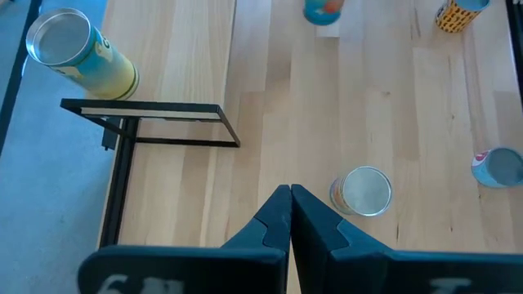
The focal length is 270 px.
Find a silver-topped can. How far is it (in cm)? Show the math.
Location: (68, 45)
Endpoints: (70, 78), (99, 31)
Span in the image = sqrt((99 - 70)**2 + (78 - 31)**2) = 55 px
Physical span ~ 6.0 cm
Depth = focal length * physical span / span in the image = 270 * 6.0 / 55 = 29.5 cm
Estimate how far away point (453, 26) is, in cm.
50.4
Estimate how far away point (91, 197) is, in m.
1.36
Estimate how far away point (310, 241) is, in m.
0.07
